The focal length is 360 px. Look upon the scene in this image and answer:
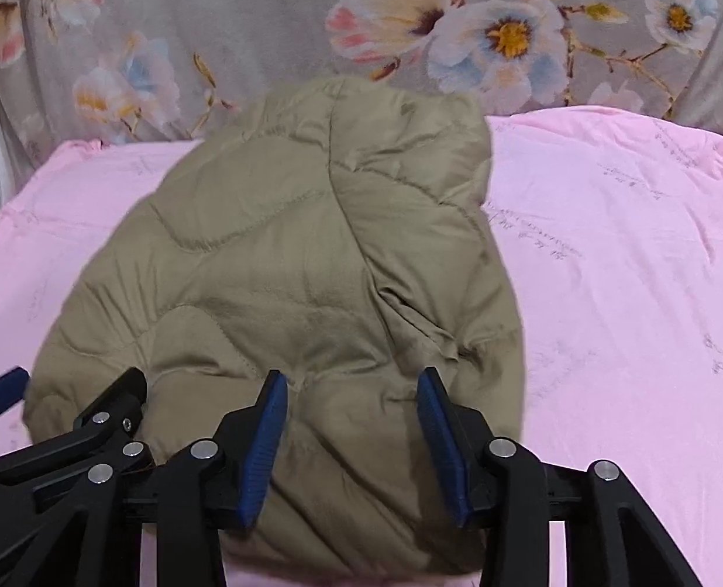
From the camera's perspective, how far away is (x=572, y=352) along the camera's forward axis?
20.0 centimetres

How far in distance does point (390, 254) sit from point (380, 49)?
1.447 ft

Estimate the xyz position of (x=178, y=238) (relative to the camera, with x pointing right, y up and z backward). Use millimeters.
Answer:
(-95, 29, -171)

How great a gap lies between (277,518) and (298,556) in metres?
0.016

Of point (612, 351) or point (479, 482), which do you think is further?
point (612, 351)

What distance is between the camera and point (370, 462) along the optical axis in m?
0.110

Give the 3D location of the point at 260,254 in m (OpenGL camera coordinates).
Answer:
(-0.043, 0.017, -0.151)

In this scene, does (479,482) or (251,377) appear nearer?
(479,482)

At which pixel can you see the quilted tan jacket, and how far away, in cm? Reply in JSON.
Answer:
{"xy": [292, 272], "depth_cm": 14.6}

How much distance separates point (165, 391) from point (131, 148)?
607 mm

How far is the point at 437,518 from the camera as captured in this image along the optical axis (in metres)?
0.095

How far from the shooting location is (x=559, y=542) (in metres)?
0.120

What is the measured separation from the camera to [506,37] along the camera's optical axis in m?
0.393

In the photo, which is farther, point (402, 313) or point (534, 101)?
point (534, 101)

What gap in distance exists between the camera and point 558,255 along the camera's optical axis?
10.58 inches

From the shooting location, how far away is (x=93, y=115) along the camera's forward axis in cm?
51.4

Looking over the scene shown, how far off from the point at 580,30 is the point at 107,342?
0.638m

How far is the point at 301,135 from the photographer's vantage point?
0.637ft
